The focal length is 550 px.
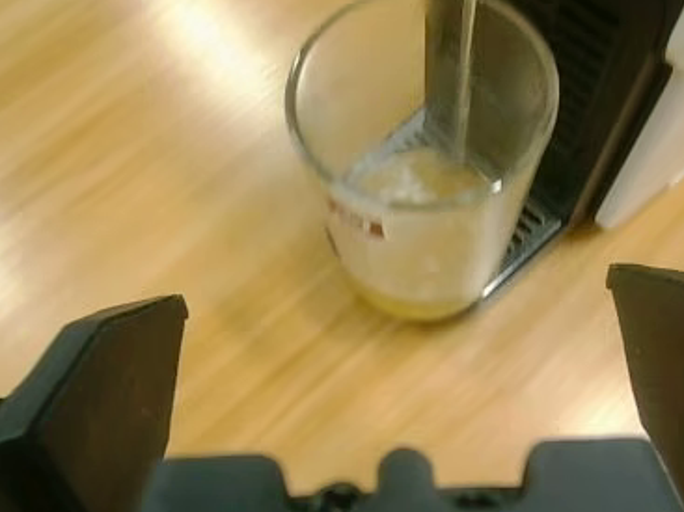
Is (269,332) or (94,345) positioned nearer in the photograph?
(94,345)

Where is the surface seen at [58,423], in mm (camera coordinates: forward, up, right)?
(78, -23, -39)

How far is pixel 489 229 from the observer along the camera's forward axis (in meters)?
0.160

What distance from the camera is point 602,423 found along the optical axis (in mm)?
206

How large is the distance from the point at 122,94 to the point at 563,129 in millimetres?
230

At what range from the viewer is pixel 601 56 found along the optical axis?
161 mm

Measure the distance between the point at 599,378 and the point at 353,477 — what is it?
0.355 feet

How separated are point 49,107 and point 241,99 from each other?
0.101 meters

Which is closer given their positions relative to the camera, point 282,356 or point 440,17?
point 440,17

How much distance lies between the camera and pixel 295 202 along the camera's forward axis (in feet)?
0.895

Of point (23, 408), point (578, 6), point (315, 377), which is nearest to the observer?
point (23, 408)

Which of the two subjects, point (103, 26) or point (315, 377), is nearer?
point (315, 377)

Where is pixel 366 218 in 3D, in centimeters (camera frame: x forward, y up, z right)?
(14.8, 1.0, 0.6)

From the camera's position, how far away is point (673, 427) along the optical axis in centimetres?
8.8

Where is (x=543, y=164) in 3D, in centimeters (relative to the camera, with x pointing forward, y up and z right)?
(21.2, 3.5, 7.7)

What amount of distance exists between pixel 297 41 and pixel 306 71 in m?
0.176

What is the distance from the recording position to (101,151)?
0.299m

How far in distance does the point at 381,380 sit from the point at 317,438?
3.5 centimetres

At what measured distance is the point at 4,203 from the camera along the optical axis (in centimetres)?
29.1

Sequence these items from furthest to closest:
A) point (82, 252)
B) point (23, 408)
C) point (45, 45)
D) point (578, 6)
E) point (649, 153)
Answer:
point (45, 45) → point (82, 252) → point (649, 153) → point (578, 6) → point (23, 408)

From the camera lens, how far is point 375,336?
0.236m

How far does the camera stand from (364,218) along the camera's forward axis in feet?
0.488

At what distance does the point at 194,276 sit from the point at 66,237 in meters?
0.068
